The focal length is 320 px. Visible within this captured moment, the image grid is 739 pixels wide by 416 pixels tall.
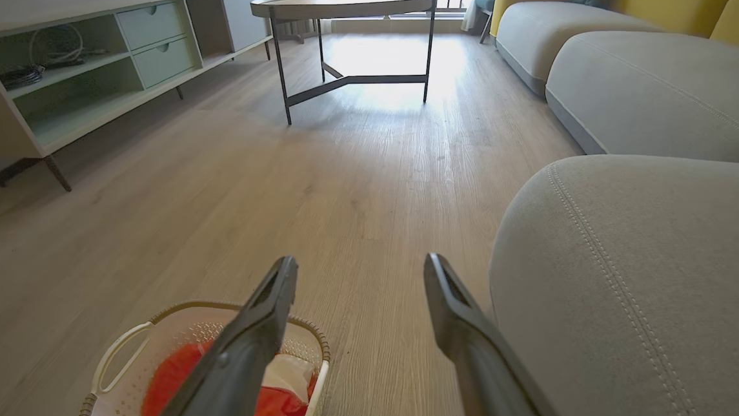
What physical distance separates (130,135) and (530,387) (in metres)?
1.867

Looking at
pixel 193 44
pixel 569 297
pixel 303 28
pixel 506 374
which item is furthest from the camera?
pixel 303 28

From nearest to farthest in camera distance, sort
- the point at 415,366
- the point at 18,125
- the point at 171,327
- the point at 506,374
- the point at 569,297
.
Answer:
the point at 506,374
the point at 569,297
the point at 171,327
the point at 415,366
the point at 18,125

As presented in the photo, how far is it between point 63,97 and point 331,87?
1196 mm

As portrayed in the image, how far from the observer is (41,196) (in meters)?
1.068

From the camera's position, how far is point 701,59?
0.858 metres

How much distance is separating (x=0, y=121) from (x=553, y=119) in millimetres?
1980

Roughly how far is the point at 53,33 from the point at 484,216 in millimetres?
1671

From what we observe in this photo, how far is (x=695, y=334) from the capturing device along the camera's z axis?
0.238 meters

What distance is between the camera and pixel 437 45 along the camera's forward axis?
2788 mm

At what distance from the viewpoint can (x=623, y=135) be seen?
88.4 cm

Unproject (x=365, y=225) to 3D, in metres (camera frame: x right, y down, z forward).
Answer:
(-0.013, 0.051, 0.885)

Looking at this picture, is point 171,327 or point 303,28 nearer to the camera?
point 171,327

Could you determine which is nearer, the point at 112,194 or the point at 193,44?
the point at 112,194

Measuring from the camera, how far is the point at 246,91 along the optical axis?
1.923m

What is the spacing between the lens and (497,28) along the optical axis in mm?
2540

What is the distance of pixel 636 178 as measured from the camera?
39.3 centimetres

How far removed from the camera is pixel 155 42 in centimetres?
139.2

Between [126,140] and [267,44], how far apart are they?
65.69 inches

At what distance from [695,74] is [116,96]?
196.0 cm

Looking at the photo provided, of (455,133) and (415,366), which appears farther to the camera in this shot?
(455,133)

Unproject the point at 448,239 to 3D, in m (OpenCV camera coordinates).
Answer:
(0.202, 0.084, 0.833)

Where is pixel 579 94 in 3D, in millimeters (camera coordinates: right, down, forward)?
(743, -401, 1156)
